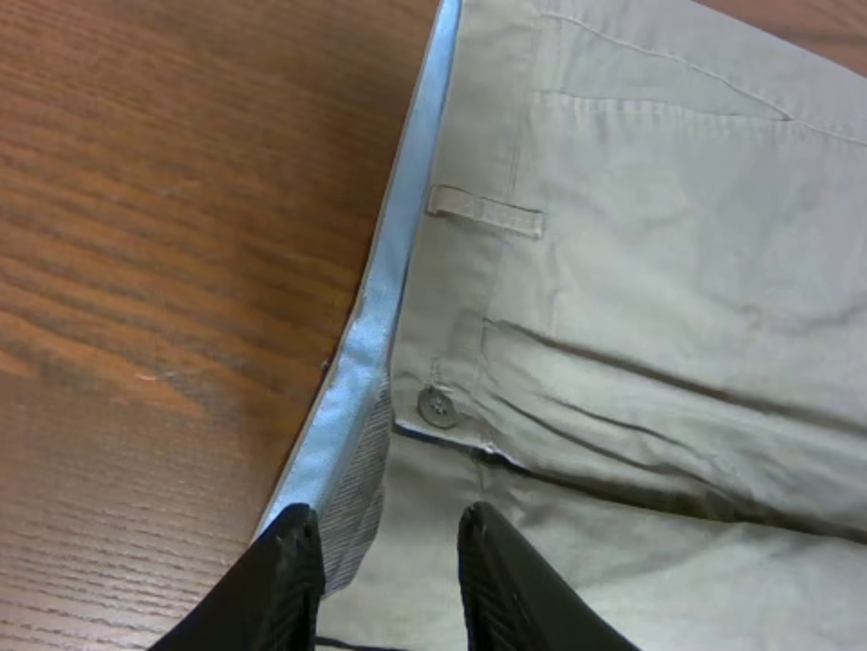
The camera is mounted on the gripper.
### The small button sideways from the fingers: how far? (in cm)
2 cm right.

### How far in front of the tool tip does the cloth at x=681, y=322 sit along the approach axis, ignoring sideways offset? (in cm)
17 cm.

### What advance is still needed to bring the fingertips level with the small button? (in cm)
12 cm.

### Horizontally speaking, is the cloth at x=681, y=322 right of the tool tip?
Yes.

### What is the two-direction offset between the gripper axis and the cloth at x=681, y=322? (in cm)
13 cm right, 4 cm down.

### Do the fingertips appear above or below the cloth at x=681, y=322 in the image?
Below.

